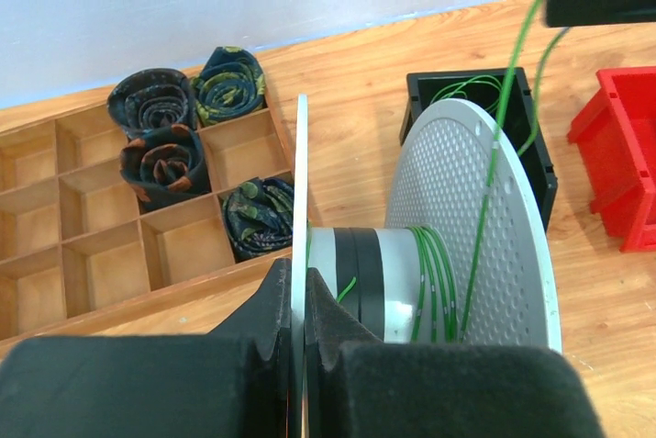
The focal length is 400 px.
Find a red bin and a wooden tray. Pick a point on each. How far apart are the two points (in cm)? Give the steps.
Red bin: pixel (627, 124), depth ≈ 37.0 cm
Wooden tray: pixel (89, 262), depth ≈ 44.2 cm
Gap across the image ≈ 56.3 cm
Depth gap = 44.2 - 37.0 = 7.2 cm
Distance = √(gap across the image² + depth gap²) = √(56.3² + 7.2²) = 56.8 cm
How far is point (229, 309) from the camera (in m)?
0.414
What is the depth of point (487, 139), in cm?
13.2
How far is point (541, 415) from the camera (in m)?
0.031
